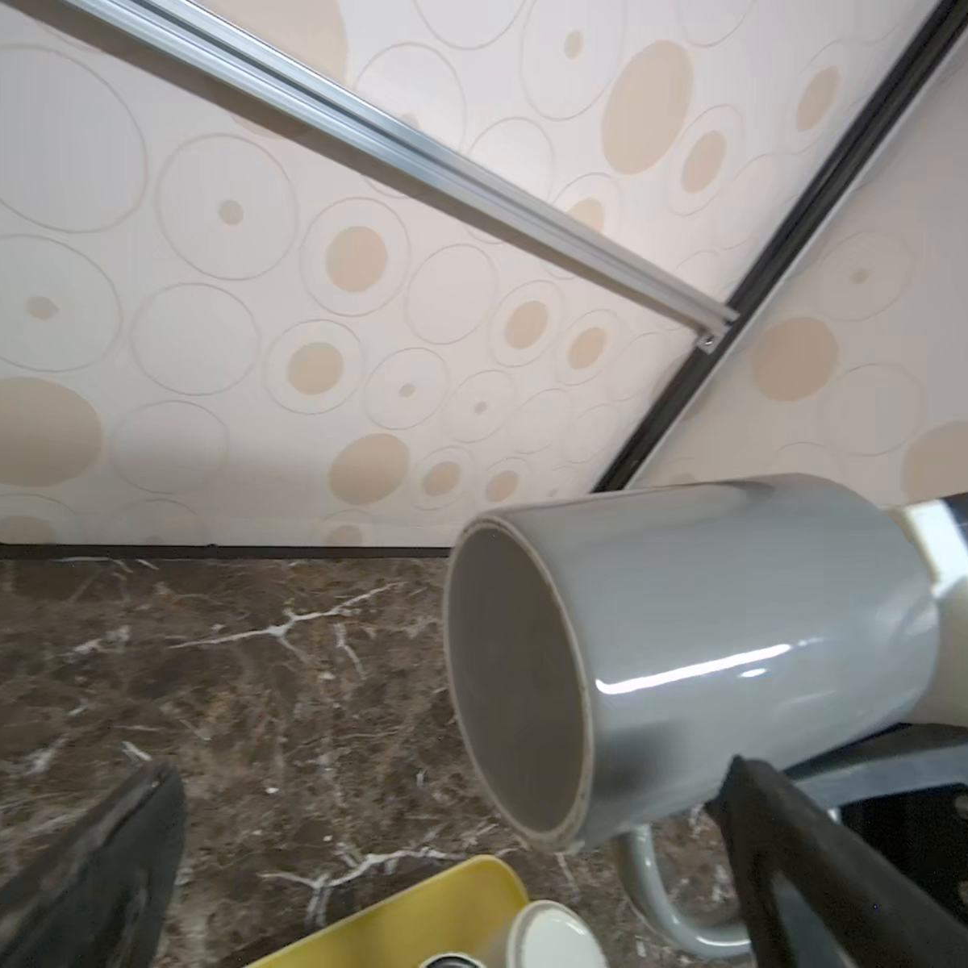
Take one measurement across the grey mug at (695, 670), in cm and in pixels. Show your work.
Physical size ≈ 9.6 cm
Endpoints: (473, 521), (817, 753)
Apparent size = √((817 − 473)² + (753 − 521)²) = 415 px
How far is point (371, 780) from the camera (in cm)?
48.3
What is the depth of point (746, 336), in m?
0.767
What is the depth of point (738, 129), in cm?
58.8
